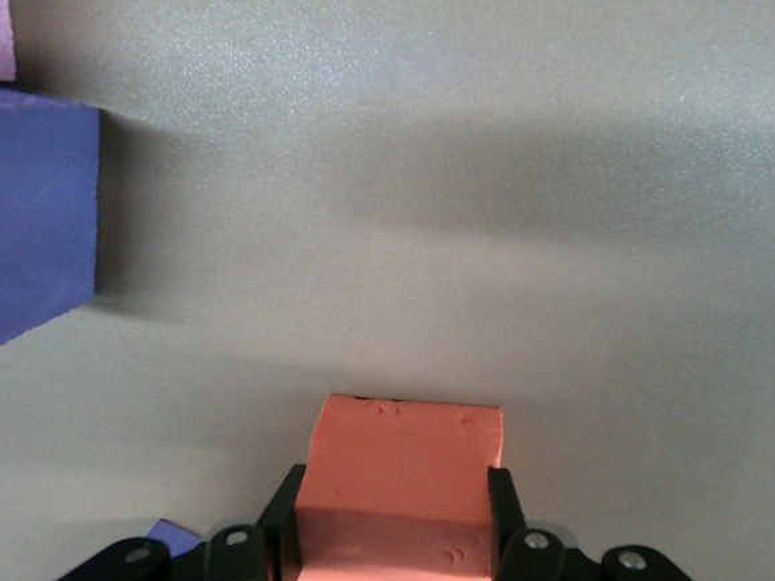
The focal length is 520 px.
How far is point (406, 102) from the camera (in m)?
0.15
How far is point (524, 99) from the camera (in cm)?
15.0
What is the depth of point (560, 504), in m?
0.20
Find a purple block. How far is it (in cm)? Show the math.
Location: (48, 137)
Endpoints: (49, 99), (49, 319)
Size in pixels = 319 - 99 = 220 px
True size ~ 6.2 cm
Distance = focal length * true size / size in pixels = 520 * 6.2 / 220 = 14.7 cm
